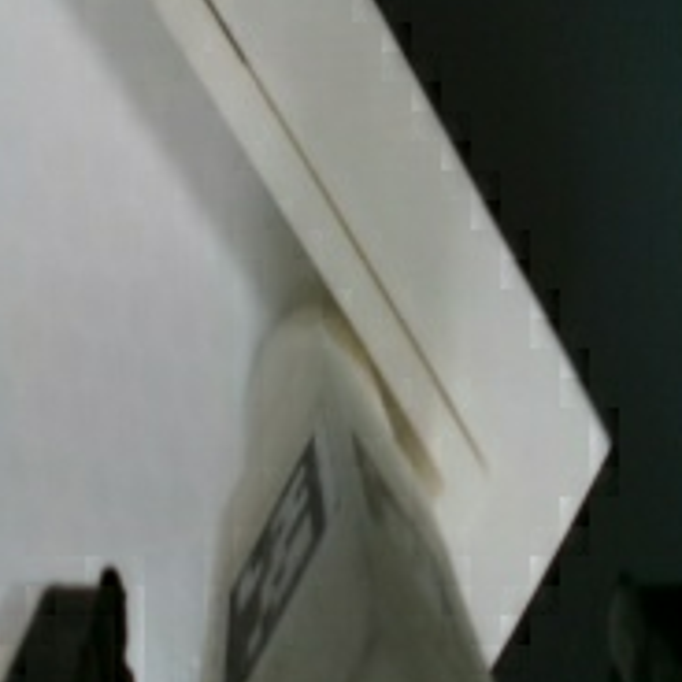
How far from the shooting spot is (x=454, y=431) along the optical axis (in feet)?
0.404

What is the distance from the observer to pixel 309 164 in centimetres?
11.0

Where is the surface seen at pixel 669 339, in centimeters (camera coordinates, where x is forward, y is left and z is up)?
(16.0, -8.8, 0.0)

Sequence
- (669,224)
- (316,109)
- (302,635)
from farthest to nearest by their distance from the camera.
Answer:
1. (669,224)
2. (316,109)
3. (302,635)

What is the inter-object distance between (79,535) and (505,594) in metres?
0.101

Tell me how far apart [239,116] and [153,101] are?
3.3 centimetres

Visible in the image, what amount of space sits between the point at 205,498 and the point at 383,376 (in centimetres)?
5.3

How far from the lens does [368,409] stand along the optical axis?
0.112m

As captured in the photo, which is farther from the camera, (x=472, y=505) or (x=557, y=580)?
(x=557, y=580)

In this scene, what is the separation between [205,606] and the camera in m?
0.150

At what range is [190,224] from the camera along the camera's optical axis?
134 millimetres

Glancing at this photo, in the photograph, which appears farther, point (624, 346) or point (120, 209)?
point (624, 346)

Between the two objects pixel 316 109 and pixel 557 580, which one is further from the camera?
pixel 557 580

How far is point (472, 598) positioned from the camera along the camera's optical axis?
5.12 inches

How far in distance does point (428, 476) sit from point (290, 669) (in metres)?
0.064

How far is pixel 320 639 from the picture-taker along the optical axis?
2.49 inches

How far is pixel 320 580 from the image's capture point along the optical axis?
0.069m

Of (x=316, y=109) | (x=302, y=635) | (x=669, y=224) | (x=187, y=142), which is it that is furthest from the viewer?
(x=669, y=224)

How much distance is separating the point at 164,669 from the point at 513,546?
3.49 inches

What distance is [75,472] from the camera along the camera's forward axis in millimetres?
140

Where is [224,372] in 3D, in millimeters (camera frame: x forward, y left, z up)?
(141, 28, -4)

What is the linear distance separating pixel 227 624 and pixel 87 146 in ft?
0.254

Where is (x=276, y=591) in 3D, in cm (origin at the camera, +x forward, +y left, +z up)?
(7.6, 0.8, -1.8)
